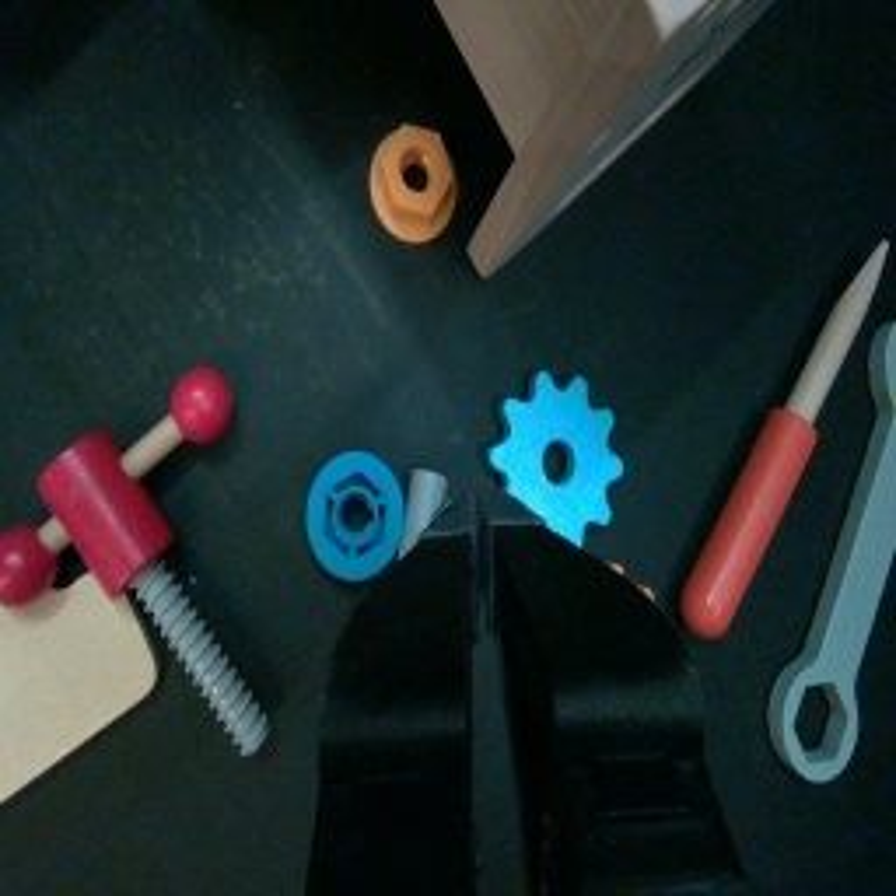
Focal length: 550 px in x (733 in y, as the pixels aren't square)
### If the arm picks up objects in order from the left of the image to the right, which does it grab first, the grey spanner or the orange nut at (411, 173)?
the orange nut

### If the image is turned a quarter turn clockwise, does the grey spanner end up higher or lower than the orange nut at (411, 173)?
lower

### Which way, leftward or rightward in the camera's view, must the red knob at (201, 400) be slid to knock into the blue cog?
rightward

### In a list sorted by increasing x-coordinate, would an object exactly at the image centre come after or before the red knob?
after

